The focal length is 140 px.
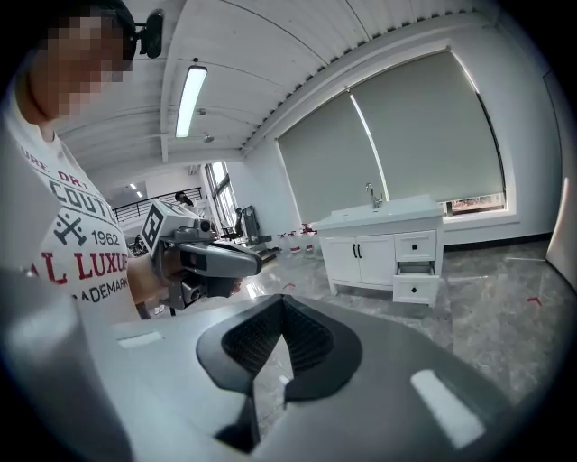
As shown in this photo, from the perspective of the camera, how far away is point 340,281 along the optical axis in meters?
1.309

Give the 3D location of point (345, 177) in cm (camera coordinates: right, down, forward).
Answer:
(100.0, -86.6, 211.4)

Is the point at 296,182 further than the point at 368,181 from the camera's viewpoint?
Yes

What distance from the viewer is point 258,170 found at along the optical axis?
328.5 cm

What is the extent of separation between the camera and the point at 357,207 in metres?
1.450

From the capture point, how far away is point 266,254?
3276mm

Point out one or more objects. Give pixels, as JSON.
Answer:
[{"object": "drawer", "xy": [417, 288]}]

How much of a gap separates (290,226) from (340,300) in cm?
206.4

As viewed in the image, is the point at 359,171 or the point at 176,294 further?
the point at 359,171

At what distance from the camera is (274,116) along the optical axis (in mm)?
2286

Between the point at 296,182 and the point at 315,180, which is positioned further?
the point at 296,182

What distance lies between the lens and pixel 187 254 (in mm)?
158

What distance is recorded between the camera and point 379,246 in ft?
3.136

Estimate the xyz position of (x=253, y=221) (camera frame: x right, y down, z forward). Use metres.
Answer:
(-0.968, -0.210, 3.960)

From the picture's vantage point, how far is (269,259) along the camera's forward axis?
3.112 metres

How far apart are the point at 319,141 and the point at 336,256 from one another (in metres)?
2.081

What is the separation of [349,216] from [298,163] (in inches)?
73.13

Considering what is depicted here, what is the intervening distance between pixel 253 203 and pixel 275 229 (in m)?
1.035
